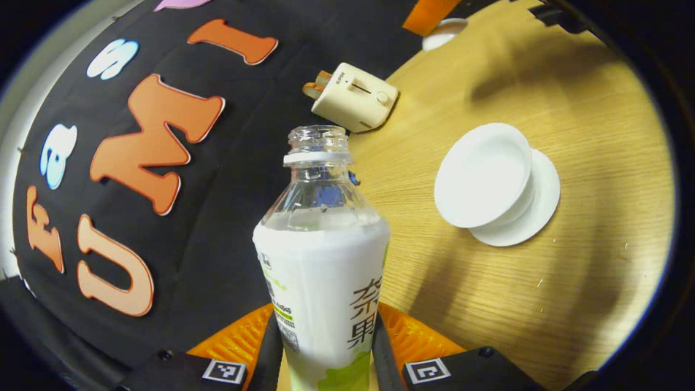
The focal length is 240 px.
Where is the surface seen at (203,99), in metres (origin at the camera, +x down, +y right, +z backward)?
(-0.316, -0.394, -0.514)

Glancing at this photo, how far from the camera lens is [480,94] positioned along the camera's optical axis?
0.241m

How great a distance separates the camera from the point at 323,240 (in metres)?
0.076

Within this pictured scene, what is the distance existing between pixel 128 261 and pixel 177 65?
0.670 meters

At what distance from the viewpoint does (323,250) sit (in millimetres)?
75

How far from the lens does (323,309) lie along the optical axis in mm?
81

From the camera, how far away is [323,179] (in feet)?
0.311

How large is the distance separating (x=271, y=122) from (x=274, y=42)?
309 mm

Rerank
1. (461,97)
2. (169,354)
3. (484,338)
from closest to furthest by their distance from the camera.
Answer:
1. (169,354)
2. (484,338)
3. (461,97)

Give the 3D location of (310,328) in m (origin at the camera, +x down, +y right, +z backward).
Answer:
(0.064, -0.014, -0.083)

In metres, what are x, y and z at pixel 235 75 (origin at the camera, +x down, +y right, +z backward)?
(-0.402, -0.311, -0.536)

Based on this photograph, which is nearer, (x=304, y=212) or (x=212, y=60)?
(x=304, y=212)

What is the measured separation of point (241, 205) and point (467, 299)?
1.766 feet

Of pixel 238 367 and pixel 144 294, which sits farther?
pixel 144 294

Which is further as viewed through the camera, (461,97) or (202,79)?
(202,79)

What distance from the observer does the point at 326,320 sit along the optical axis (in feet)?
0.270

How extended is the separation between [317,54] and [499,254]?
2.462ft

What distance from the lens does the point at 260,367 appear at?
0.062 metres

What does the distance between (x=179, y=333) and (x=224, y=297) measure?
220 mm

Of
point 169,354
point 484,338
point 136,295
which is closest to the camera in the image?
point 169,354

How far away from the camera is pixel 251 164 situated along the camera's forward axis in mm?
568

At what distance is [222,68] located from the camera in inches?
20.18

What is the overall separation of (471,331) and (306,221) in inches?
6.02
